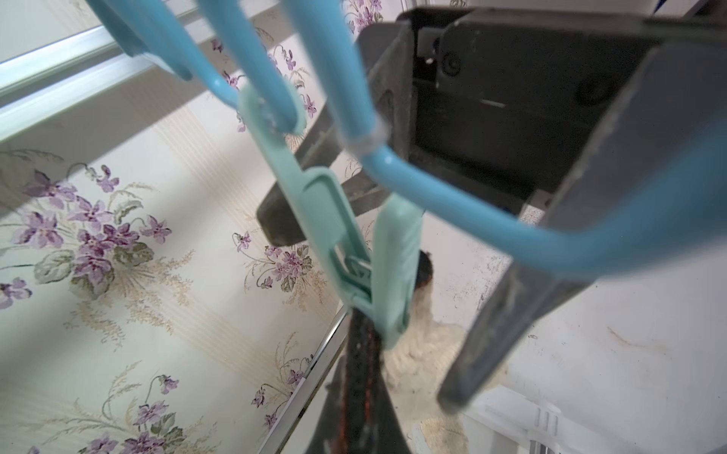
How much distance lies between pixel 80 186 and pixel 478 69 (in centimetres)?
29.6

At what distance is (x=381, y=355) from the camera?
8.0 centimetres

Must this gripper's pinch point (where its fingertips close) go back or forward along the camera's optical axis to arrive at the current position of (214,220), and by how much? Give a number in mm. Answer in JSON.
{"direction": "forward", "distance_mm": 194}

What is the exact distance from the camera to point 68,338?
215mm

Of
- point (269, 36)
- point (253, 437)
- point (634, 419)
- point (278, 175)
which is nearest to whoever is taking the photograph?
point (278, 175)

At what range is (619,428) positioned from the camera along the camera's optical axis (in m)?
0.224

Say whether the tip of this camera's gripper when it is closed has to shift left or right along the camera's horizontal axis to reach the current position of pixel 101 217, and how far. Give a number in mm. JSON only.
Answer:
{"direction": "left", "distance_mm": 223}

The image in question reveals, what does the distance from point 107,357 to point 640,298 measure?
0.546m

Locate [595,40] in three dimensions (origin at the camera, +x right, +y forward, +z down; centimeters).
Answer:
(5.8, 6.3, -4.2)

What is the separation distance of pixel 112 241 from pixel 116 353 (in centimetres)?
10.0

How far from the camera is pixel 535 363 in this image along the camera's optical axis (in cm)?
27.7

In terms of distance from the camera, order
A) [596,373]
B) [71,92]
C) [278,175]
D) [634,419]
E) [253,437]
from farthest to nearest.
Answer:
1. [253,437]
2. [596,373]
3. [634,419]
4. [71,92]
5. [278,175]

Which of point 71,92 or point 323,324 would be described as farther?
point 323,324

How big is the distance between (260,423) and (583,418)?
0.371m

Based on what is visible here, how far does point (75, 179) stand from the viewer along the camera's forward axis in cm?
20.6

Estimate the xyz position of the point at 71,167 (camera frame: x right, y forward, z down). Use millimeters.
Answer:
(-230, 203, -43)

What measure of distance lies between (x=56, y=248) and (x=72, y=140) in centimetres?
8.2

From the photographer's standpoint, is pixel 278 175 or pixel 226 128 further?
pixel 226 128

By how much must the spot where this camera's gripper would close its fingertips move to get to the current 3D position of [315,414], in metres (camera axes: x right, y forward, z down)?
(-0.057, 0.235, 0.182)

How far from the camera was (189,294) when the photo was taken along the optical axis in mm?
280

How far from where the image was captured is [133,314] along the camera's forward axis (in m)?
0.245

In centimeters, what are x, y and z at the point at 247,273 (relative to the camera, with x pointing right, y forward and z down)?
(-14.2, 32.6, 6.0)

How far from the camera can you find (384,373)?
8.8 cm

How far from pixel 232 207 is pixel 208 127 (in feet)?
0.277

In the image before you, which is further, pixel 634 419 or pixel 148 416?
pixel 148 416

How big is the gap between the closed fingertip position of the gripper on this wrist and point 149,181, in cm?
26.1

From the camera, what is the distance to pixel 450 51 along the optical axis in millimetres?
85
